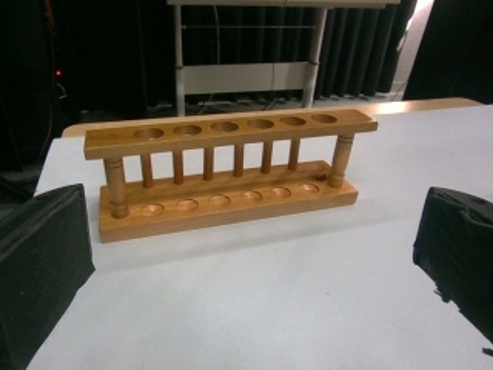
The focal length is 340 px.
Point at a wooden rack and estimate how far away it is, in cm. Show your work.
Location: (151, 205)
Edges: (105, 185), (349, 156)
Size in the image = sqrt((349 - 105)^2 + (185 - 156)^2) = 246 px
Actual size ≈ 21.7 cm
Depth = focal length * actual size / size in the image = 340 * 21.7 / 246 = 30.0 cm
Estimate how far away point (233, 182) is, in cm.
32.9
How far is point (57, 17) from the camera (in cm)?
173.0
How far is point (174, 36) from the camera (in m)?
1.570
